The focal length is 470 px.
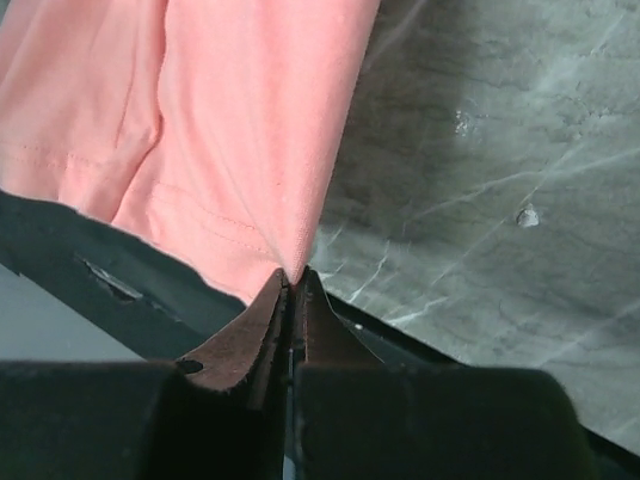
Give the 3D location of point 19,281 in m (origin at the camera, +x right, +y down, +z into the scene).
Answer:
(-0.247, 0.034, 0.380)

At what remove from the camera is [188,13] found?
0.188 metres

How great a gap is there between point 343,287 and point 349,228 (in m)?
0.031

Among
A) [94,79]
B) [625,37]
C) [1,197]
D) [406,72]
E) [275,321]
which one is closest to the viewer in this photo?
[275,321]

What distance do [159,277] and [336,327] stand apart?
0.697 ft

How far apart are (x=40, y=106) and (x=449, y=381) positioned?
0.254 m

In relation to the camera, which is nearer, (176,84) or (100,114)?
(176,84)

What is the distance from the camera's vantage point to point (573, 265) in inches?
6.59

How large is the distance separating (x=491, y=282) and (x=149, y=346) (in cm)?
23.1

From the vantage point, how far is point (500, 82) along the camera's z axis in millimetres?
156

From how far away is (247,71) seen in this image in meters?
0.168

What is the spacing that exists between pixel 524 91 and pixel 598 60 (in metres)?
0.022

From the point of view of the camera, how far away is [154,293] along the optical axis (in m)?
0.291

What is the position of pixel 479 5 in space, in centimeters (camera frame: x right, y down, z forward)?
(5.2, -7.7, 15.0)

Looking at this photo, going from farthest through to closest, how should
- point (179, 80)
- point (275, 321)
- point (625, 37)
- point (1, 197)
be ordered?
point (1, 197) > point (179, 80) > point (625, 37) > point (275, 321)

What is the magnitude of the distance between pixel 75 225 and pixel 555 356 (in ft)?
0.944

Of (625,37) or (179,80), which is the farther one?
(179,80)

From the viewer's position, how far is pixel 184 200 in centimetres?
20.6

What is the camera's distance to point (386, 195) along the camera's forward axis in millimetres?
193

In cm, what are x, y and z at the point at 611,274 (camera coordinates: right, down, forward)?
(10.1, 1.2, 16.2)

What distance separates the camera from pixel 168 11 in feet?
0.638

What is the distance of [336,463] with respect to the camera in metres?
0.030

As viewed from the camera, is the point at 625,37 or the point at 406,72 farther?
the point at 406,72
